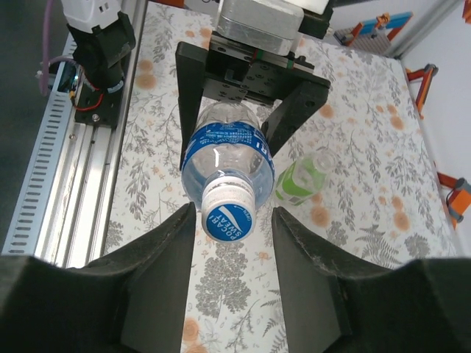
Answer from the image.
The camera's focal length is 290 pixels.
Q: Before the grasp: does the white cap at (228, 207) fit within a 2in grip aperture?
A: Yes
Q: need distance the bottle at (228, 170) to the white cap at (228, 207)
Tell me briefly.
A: ~1.3in
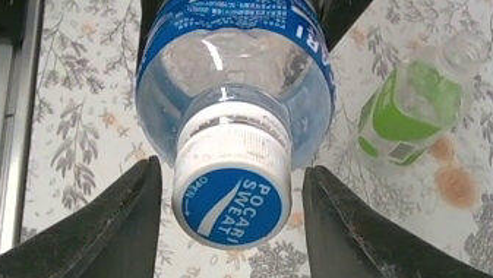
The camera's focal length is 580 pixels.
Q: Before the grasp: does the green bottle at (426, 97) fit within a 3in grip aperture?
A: Yes
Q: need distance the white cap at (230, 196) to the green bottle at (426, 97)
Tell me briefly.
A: ~13.0in
